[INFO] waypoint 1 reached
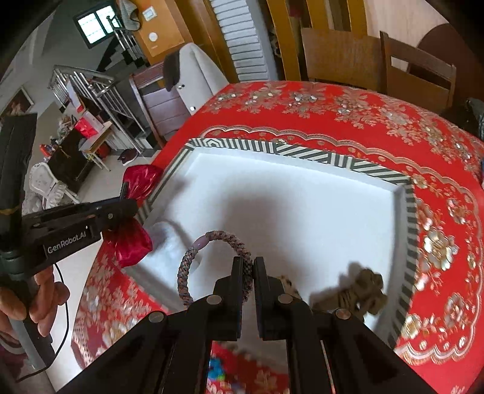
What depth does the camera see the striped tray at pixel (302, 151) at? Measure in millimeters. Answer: 210 millimeters
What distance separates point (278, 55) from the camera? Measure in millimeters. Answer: 751 millimeters
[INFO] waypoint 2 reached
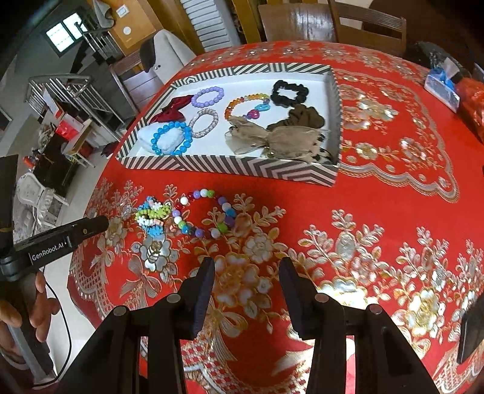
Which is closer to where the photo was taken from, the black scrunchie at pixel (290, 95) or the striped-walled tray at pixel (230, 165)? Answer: The striped-walled tray
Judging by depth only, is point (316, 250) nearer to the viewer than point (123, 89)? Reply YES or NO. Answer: YES
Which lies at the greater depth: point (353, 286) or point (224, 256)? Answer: Point (224, 256)
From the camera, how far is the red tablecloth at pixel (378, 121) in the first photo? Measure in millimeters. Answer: 251 millimeters
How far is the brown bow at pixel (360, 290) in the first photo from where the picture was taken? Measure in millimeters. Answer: 127 millimeters
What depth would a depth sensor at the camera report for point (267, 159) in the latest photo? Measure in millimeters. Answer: 160 millimeters
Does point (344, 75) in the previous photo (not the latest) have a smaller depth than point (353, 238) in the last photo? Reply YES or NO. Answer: NO
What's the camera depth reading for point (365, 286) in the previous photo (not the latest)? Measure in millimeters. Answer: 127 millimeters
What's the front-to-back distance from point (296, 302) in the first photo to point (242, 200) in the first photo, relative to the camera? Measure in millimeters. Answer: 161 millimeters
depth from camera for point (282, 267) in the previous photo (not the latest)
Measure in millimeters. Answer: 181 millimeters
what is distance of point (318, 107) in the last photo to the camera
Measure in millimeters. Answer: 218 millimeters
